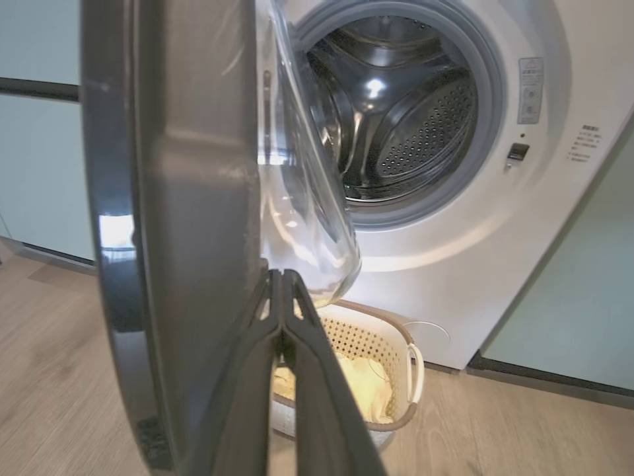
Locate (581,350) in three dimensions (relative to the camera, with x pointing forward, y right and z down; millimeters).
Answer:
(617, 474, 201)

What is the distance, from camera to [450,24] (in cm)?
38.0

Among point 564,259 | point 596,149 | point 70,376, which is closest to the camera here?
point 596,149

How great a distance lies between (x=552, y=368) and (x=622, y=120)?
0.478m

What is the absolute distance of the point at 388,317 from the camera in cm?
62.6

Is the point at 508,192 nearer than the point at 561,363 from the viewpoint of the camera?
Yes

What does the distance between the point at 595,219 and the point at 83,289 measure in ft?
3.494

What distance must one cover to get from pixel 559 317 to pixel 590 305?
0.048 metres

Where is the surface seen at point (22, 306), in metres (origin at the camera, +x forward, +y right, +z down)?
(0.725, -0.735, 0.173)

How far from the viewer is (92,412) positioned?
0.556 meters

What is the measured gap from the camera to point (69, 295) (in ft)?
2.532

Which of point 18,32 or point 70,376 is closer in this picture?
point 18,32

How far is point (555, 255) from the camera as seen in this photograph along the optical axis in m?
0.517

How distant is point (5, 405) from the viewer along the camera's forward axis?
53.7 cm

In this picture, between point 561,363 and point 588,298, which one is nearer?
point 588,298

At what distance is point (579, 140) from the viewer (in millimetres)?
418

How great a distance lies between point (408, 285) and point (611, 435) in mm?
524

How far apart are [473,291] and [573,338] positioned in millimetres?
205

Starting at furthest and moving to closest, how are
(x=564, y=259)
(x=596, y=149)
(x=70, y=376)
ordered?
(x=70, y=376) > (x=564, y=259) > (x=596, y=149)

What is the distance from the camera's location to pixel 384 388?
1.947 feet

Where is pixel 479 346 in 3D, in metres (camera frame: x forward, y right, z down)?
(0.656, 0.310, 0.208)

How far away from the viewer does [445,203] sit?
517 millimetres

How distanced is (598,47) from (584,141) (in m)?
0.107
